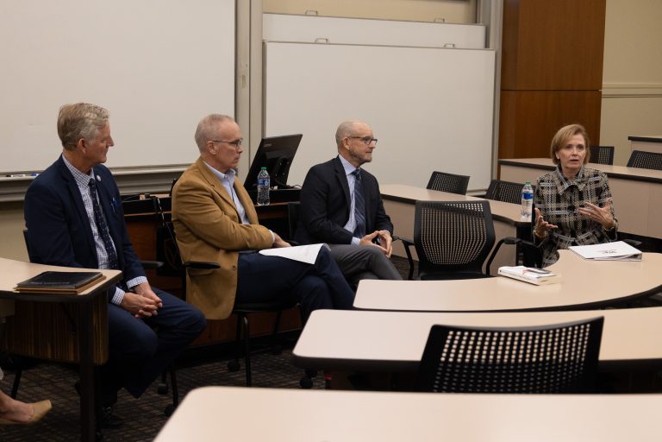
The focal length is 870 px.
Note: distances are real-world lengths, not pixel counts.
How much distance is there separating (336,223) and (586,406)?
2.93m

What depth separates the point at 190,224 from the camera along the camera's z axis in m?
4.18

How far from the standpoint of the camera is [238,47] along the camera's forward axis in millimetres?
7293

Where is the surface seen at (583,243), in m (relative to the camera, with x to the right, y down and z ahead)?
(1.40, 0.12, 4.80)

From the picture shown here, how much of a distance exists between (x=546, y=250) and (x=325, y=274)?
4.69ft

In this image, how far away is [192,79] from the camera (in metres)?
6.99

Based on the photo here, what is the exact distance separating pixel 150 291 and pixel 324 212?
4.03 ft

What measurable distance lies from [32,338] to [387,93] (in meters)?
5.39

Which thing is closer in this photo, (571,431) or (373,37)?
(571,431)

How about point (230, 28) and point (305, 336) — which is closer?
point (305, 336)

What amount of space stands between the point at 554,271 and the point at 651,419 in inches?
75.1

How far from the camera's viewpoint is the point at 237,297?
416 centimetres

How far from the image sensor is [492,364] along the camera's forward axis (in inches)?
93.9

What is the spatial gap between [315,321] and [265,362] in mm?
1926

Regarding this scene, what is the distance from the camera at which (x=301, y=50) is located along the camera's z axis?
7770 mm

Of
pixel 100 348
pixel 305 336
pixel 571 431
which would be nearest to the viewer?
pixel 571 431

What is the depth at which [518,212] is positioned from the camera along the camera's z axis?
17.5 ft

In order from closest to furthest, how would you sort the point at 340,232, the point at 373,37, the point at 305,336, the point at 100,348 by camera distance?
the point at 305,336
the point at 100,348
the point at 340,232
the point at 373,37

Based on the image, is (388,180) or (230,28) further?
(388,180)

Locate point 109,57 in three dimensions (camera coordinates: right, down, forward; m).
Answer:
(-1.68, -1.23, 6.54)

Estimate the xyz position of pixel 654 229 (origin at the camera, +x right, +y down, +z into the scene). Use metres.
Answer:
(2.46, 0.06, 6.59)

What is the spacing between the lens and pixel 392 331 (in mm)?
2750

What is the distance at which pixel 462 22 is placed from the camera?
9133 millimetres
